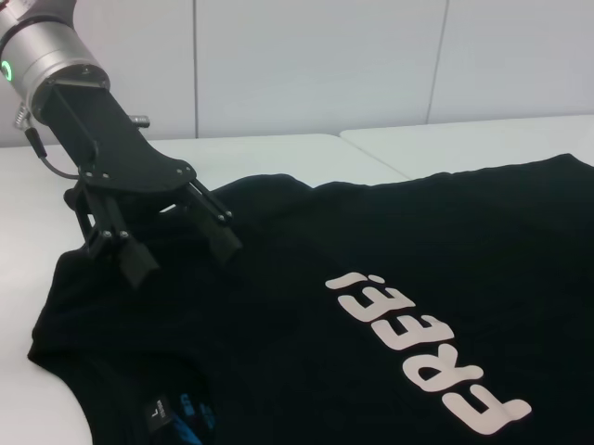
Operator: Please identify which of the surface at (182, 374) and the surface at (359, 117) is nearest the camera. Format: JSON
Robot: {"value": "surface at (182, 374)"}
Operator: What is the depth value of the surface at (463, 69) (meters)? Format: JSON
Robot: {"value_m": 0.919}
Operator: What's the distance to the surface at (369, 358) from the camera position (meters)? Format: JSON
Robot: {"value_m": 0.358}
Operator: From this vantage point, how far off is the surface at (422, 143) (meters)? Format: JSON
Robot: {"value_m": 0.833}
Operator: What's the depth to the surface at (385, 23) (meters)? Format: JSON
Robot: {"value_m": 0.826}
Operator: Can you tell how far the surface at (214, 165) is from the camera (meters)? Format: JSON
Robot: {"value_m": 0.678}
